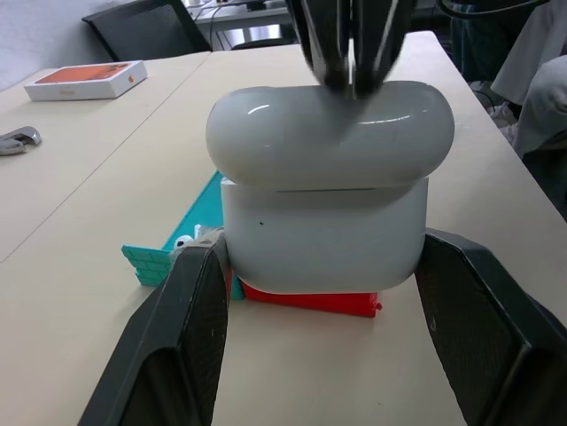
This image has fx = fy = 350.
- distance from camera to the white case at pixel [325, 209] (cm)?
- 8.1 cm
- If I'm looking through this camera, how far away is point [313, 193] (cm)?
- 8.0 cm
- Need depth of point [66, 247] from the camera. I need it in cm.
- 28.7 cm
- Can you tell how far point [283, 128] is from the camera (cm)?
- 7.0 cm
